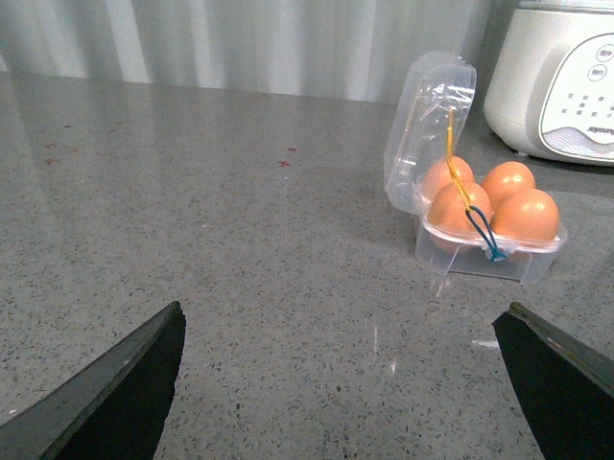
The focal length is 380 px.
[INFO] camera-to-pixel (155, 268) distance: 10.5 in
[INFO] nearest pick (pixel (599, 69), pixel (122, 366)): pixel (122, 366)
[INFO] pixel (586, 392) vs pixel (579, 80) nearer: pixel (586, 392)
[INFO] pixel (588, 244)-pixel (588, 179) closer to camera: pixel (588, 244)
